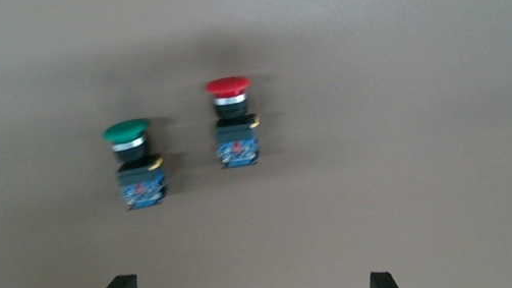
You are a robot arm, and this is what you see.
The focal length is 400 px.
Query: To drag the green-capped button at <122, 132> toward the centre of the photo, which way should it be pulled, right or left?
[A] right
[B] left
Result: [A]
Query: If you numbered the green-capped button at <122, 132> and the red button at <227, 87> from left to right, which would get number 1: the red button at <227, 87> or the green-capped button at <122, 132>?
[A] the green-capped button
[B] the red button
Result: [A]
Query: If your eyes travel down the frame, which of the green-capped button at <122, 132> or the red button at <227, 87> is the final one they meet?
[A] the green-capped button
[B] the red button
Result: [A]
